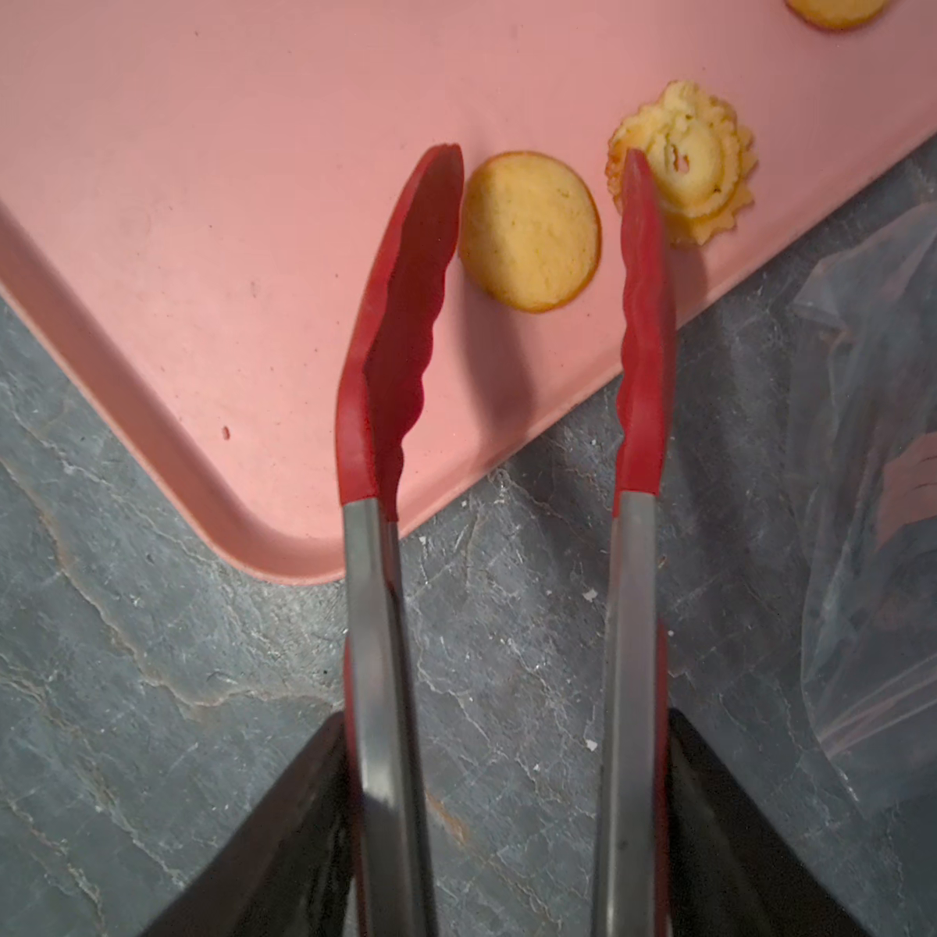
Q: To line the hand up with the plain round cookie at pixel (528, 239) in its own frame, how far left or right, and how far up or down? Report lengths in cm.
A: Aligning the claw with the plain round cookie at pixel (528, 239) in the end effector's frame takes 0.4 centimeters right and 7.2 centimeters up.
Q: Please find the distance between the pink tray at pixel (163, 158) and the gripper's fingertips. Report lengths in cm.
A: The Euclidean distance from the gripper fingertips to the pink tray at pixel (163, 158) is 16.6 centimeters.
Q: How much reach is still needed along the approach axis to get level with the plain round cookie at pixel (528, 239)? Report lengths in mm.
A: Depth-wise, along the approach, the plain round cookie at pixel (528, 239) lies in front of the fingers by 97 millimeters.
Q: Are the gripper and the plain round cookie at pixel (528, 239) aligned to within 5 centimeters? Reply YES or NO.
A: NO.
